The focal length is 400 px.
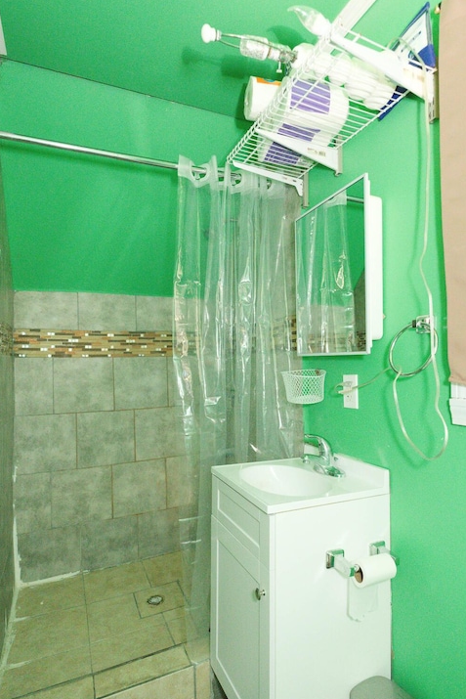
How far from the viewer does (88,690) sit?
158 cm

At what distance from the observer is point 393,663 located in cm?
136

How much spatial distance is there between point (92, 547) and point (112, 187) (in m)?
2.21

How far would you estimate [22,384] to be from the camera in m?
2.55

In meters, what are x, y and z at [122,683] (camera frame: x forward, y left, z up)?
(1.60, 0.44, -1.34)

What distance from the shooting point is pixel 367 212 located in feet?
4.64

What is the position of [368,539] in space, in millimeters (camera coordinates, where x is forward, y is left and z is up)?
(1371, -476, -663)

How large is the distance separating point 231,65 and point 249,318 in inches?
40.9

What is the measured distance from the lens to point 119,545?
2.71 metres

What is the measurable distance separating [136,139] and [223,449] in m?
1.55

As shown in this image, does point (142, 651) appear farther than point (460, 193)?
Yes

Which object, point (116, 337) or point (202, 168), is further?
point (116, 337)

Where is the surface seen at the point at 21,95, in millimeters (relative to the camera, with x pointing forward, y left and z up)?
(1816, 908, 1089)

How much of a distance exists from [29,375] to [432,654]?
2.45 m

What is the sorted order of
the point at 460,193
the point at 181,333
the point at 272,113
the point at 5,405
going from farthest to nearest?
1. the point at 5,405
2. the point at 181,333
3. the point at 272,113
4. the point at 460,193

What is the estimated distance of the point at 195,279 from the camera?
1.74 metres

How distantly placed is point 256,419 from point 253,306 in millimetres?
522

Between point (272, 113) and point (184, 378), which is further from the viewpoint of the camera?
point (184, 378)

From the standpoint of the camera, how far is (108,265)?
2.57 meters

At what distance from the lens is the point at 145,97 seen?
6.28 feet

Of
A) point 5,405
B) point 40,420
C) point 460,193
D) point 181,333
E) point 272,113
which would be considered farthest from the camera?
point 40,420

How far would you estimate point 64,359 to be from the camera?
8.72 feet

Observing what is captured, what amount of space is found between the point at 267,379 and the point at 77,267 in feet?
4.71
